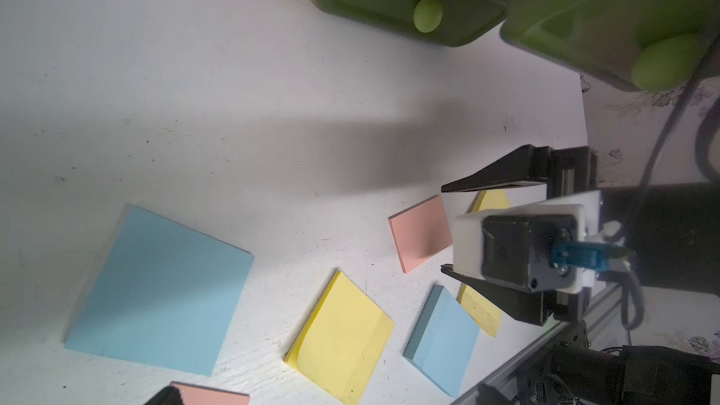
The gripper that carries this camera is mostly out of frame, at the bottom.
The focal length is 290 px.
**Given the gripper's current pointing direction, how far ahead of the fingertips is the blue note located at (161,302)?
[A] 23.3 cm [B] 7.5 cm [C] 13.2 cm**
[B]

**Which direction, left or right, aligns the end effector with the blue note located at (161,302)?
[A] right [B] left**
[B]

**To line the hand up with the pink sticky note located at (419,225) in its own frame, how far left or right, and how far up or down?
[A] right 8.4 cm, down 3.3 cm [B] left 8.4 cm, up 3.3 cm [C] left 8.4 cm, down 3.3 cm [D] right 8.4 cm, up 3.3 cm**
[A]

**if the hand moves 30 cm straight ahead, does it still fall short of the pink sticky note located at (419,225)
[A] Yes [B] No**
[B]

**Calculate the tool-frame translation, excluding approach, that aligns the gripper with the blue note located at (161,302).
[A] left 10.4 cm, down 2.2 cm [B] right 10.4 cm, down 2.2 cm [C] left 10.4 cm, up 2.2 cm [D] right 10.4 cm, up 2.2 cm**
[A]

